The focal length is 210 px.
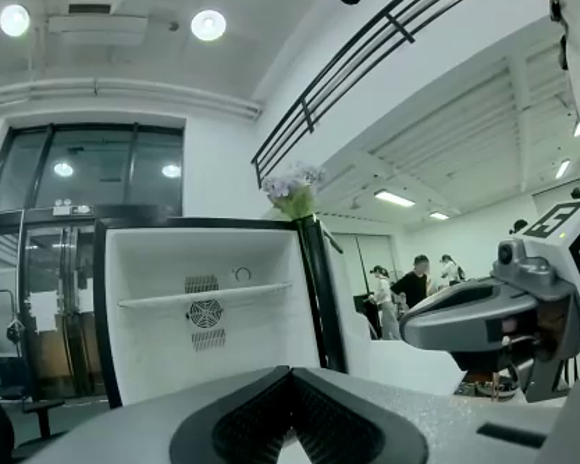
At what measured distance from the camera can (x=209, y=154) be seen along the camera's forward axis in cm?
369.9

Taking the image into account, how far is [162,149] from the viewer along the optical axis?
357.1cm

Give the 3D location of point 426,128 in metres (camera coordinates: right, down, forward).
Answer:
(1.631, -1.320, 2.236)

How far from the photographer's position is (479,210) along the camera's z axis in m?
4.630

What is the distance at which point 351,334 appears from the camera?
448mm

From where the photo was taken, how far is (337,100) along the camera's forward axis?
247.5 centimetres

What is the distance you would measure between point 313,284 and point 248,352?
28.5 cm

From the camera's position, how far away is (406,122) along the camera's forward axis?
203.9 centimetres

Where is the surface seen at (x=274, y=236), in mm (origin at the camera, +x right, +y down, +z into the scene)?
(-35, 11, 479)

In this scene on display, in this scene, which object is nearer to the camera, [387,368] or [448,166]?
[387,368]

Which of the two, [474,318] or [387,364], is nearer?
[474,318]

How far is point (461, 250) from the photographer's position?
485.9 centimetres

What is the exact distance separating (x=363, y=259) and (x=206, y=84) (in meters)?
5.359

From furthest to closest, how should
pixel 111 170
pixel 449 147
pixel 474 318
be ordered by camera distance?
1. pixel 111 170
2. pixel 449 147
3. pixel 474 318

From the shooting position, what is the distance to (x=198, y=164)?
11.593ft

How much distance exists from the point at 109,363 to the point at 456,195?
5773mm

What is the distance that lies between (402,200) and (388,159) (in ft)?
4.574

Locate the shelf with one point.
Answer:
(203,296)
